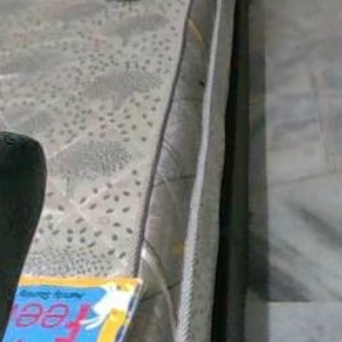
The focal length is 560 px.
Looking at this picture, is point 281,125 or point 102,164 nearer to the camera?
point 102,164

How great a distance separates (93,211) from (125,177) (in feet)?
0.174

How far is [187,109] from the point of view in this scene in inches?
27.39

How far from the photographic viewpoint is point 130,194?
1.920 ft

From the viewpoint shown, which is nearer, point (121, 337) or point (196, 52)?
point (121, 337)

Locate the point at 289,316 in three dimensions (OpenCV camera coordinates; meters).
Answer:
(0.184, 0.225, 0.879)

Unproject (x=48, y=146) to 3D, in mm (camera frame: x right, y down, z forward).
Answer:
(-146, -30, 672)

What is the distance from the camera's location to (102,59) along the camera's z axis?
79.2 centimetres

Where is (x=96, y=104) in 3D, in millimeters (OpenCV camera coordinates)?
(-94, -85, 712)

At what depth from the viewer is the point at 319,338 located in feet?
2.777

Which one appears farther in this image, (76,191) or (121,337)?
(76,191)

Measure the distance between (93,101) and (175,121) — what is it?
0.122 m

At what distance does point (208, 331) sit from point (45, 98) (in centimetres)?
36.7

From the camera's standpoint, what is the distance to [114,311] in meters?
0.468

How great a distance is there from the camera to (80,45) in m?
0.836

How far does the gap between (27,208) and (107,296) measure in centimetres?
40.0

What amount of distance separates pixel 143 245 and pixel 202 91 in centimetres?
29.8

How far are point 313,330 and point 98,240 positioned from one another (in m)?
0.452

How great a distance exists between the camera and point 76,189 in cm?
61.0

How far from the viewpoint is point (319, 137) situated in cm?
114.0

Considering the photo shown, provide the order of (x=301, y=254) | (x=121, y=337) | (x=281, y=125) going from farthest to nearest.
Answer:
(x=281, y=125), (x=301, y=254), (x=121, y=337)

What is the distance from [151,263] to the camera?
0.529 meters

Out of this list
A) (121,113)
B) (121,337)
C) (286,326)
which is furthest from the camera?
(286,326)
